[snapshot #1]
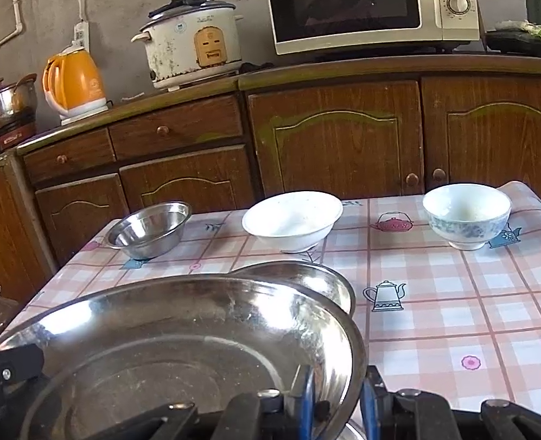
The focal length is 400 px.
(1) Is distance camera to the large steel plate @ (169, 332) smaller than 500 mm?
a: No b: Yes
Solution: b
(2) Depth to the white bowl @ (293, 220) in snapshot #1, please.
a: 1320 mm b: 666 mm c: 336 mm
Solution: b
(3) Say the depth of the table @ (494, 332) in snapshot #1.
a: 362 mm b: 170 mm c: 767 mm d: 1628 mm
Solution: a
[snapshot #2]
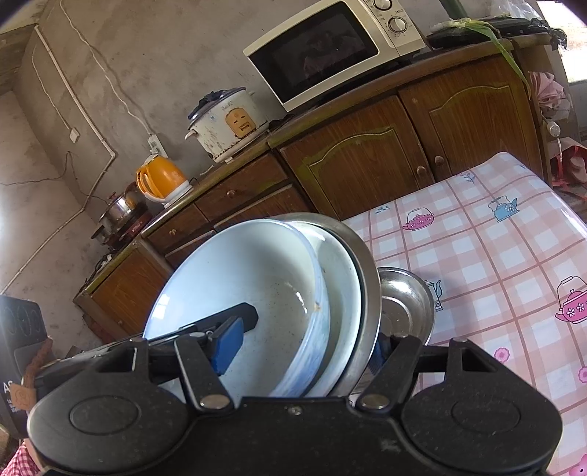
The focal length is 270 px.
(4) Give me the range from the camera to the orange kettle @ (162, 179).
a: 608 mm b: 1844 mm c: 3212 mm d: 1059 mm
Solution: d
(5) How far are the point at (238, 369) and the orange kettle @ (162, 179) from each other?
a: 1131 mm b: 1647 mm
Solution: a
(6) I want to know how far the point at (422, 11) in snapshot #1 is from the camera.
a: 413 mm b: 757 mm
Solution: b
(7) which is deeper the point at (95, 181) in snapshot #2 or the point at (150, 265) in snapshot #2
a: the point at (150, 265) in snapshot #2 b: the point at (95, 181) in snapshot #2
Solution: b
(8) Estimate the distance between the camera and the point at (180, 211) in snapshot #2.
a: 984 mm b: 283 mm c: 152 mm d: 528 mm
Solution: a
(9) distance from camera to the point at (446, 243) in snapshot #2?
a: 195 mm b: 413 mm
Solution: b
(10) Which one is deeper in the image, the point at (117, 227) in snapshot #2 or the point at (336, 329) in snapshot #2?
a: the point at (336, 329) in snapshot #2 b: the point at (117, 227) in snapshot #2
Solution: b
